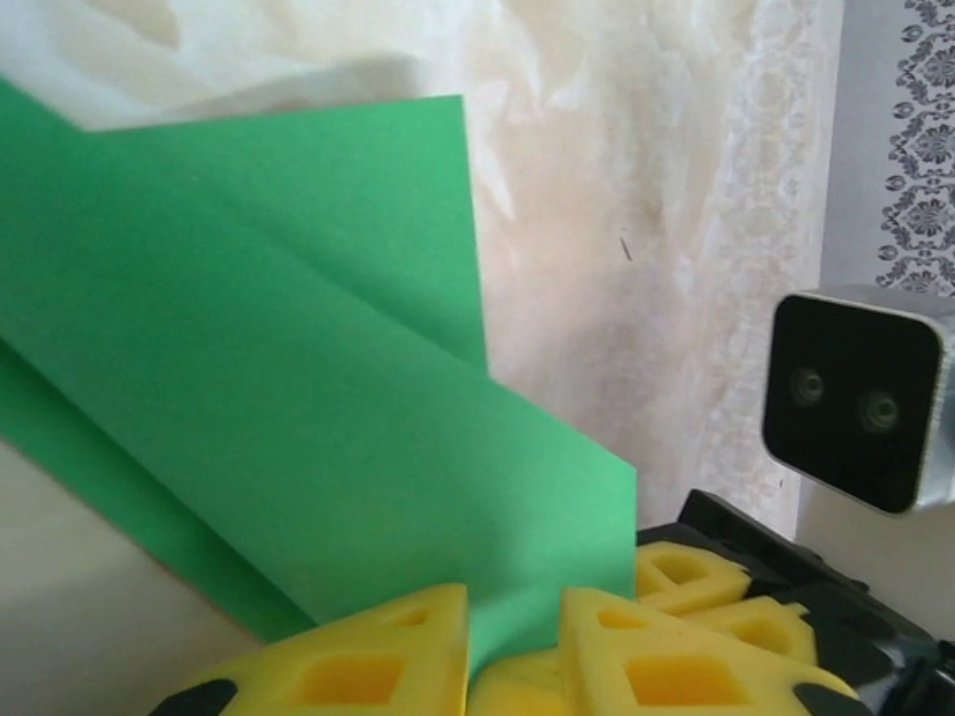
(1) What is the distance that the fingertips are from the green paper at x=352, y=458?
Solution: 3.6 cm
